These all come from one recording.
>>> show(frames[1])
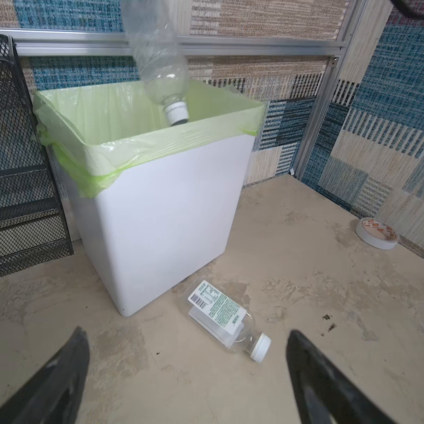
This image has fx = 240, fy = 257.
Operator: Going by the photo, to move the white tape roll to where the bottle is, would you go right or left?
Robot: left
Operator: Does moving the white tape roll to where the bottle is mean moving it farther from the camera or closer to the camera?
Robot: closer
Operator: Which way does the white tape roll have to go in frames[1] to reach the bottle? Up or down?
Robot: down
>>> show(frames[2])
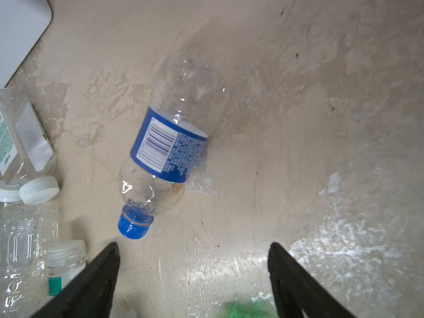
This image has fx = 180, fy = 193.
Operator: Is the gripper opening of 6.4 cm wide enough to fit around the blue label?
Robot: yes
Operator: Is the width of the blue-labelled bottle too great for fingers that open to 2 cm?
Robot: yes
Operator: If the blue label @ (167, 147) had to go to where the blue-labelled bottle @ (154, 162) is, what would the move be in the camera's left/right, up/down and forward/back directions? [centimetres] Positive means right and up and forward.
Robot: [-1.0, -1.1, 0.2]
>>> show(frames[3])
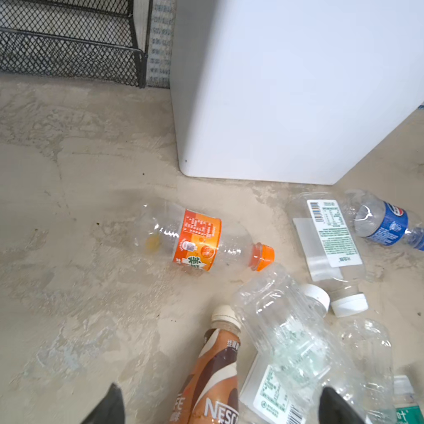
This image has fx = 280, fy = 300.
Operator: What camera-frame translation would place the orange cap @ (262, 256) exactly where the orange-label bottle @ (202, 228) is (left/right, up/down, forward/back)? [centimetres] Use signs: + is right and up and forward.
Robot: [-6.7, 2.8, -2.8]
